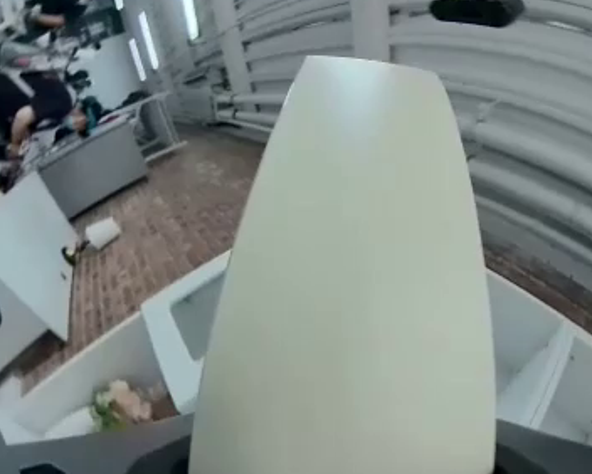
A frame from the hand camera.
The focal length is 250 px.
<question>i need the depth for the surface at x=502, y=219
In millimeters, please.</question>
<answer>About 1030 mm.</answer>
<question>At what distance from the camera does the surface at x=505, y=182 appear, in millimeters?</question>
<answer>Depth: 833 mm.</answer>
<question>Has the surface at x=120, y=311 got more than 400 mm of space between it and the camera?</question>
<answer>yes</answer>
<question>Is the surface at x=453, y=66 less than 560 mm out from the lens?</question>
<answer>no</answer>
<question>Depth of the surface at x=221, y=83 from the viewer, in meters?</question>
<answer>The camera is 2.989 m from the surface at x=221, y=83.</answer>
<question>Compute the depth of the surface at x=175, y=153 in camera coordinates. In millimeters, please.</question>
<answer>Looks like 2449 mm.</answer>
